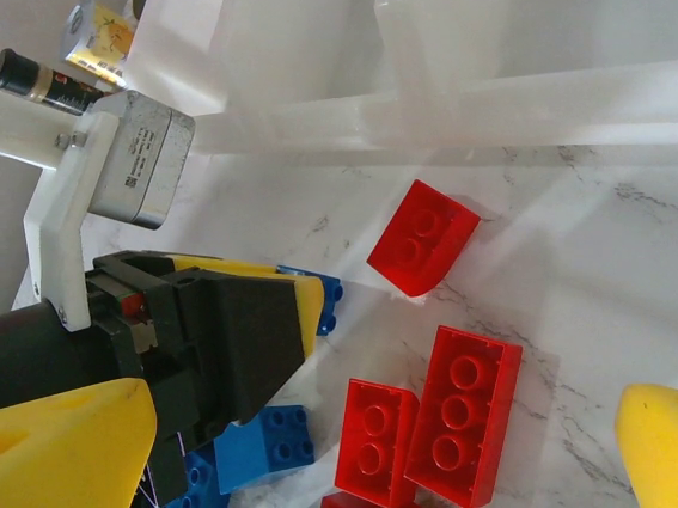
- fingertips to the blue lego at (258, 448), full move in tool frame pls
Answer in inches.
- 2.5 in left; 4.9 in down; 3.7 in forward
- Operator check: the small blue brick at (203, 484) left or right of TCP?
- left
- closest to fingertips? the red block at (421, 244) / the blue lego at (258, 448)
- the red block
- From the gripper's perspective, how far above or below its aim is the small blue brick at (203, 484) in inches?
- 6.8 in down
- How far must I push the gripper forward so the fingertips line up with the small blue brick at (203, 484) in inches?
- 4.3 in
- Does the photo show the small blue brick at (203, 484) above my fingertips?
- no
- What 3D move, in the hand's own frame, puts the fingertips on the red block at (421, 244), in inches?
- 0.6 in right; 1.1 in down; 5.0 in forward
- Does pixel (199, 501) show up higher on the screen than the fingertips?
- no
